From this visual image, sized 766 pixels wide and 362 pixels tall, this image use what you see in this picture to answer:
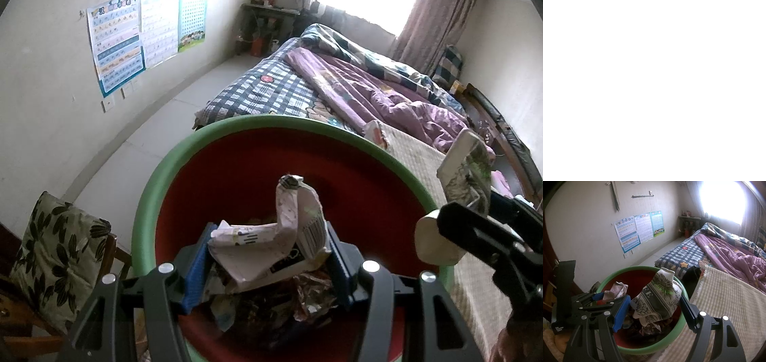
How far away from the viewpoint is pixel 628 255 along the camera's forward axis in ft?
4.81

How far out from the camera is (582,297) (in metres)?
0.14

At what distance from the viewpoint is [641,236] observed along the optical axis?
59.25 inches

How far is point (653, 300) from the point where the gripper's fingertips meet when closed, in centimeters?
2.6

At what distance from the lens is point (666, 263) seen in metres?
0.86

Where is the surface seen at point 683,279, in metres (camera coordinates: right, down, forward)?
(0.257, 0.043, 0.732)

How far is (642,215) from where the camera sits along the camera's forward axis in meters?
1.29

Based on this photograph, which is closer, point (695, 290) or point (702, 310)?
point (702, 310)

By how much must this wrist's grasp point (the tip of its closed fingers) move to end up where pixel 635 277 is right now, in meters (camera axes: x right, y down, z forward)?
(-0.066, -0.029, 0.147)

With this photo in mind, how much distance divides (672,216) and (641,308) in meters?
2.47

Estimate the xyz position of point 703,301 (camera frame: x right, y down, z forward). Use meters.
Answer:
(0.138, 0.073, 0.205)

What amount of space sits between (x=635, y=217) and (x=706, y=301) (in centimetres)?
154.9

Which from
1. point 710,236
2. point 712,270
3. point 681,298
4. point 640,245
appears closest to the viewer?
point 681,298

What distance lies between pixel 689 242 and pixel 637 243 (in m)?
0.92

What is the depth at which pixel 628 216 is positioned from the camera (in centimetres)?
111.4

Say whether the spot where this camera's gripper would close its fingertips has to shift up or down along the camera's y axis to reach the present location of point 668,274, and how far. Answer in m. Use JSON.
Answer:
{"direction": "up", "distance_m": 0.037}

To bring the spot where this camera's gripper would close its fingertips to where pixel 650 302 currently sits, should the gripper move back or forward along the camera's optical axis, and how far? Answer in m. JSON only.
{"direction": "back", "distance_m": 0.026}

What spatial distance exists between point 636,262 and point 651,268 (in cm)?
148.0

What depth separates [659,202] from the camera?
138.5cm

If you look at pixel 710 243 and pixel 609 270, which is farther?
pixel 609 270

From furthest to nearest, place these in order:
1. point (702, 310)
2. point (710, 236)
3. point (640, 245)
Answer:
point (640, 245), point (710, 236), point (702, 310)

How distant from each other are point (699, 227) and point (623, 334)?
2.79 metres

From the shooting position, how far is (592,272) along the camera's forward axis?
1.07 metres

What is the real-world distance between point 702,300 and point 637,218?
1.56m

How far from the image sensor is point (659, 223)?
1.67 metres

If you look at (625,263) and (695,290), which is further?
(625,263)

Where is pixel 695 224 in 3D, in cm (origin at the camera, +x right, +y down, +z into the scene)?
(122.9, -154.1, 203.8)
